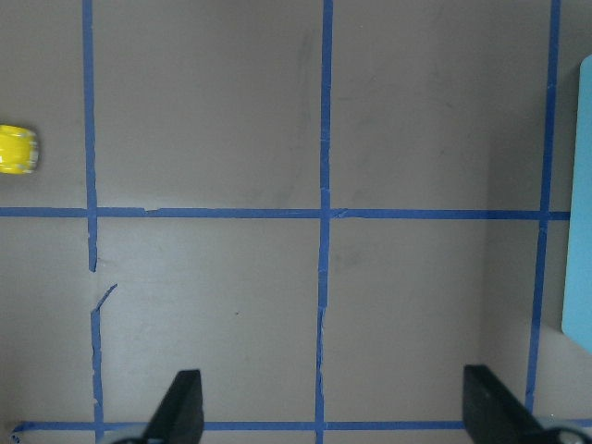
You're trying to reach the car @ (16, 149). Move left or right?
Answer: Left.
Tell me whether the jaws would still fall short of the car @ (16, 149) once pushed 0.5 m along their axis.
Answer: No.
